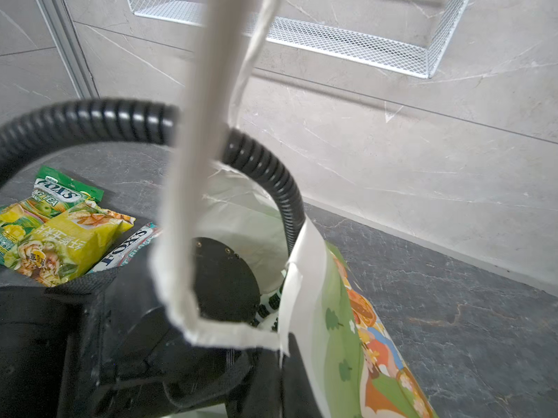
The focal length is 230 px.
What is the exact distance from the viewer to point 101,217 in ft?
1.303

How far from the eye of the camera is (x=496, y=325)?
37.3 centimetres

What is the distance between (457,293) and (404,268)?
9.2 centimetres

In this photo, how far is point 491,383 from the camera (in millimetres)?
315

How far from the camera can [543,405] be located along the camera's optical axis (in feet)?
0.996

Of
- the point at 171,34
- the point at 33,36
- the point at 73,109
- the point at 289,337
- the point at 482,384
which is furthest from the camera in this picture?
the point at 33,36

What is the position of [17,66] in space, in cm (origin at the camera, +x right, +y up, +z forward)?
(-56.8, 29.3, 51.5)

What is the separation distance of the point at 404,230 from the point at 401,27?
13.94 inches

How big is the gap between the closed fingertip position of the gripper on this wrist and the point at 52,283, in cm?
39.6

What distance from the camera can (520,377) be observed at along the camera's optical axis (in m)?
0.324

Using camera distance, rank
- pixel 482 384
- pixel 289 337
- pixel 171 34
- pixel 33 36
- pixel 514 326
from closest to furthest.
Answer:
pixel 289 337, pixel 482 384, pixel 514 326, pixel 171 34, pixel 33 36

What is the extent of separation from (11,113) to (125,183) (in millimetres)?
302

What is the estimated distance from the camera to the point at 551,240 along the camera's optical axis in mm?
411

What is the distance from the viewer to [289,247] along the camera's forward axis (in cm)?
10.2

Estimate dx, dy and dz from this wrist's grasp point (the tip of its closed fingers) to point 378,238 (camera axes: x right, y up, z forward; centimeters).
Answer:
(20.3, -0.7, 38.0)

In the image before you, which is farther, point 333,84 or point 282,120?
point 282,120

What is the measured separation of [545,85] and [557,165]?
121 millimetres

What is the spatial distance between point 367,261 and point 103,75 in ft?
2.488

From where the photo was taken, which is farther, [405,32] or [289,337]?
[405,32]

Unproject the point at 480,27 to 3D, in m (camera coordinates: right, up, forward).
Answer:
(0.262, 0.221, 0.301)

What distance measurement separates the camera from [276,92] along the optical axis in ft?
1.492

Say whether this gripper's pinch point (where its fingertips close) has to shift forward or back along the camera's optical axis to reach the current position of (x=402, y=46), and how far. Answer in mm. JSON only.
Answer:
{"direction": "forward", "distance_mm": 231}

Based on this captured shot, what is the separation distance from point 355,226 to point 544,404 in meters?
0.338

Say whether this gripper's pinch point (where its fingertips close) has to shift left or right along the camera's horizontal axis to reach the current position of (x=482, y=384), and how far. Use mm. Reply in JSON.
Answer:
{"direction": "right", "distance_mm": 277}

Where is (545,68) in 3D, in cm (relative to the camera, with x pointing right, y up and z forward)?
(34.5, 17.0, 29.9)

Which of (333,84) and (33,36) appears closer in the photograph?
(333,84)

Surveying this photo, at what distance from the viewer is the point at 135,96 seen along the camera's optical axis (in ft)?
1.972
